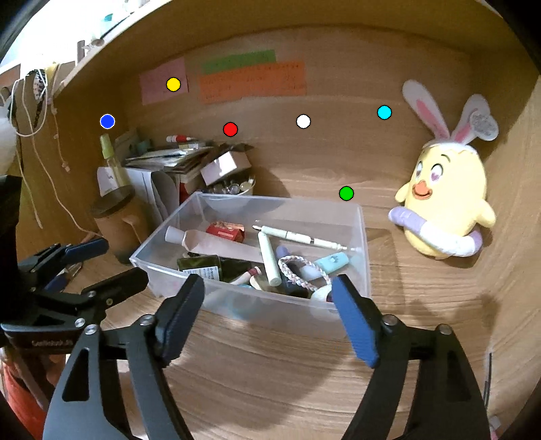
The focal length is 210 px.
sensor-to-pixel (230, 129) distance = 38.3 centimeters
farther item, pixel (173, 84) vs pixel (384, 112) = Pixel (173, 84)
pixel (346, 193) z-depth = 38.8 centimeters
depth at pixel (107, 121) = 36.6 centimeters
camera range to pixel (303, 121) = 33.5 centimeters
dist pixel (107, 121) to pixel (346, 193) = 59.7 centimeters
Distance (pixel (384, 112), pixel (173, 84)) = 42.5 centimeters
